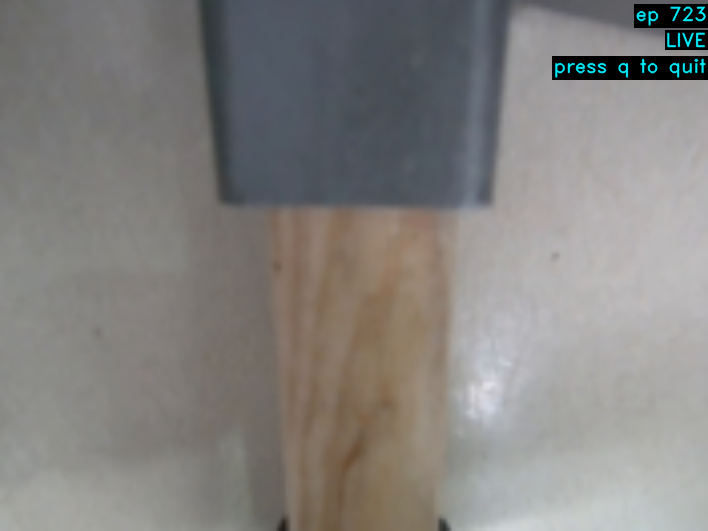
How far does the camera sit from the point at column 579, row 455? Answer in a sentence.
It's 3.6 inches away.

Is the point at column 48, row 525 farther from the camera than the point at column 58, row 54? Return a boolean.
true

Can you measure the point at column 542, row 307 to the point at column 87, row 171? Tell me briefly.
Approximately 3.4 inches.

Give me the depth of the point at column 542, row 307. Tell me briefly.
3.2 inches from the camera.

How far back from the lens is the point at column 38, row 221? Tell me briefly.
Roughly 3.1 inches.

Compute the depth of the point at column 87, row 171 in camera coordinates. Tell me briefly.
Looks like 3.1 inches.

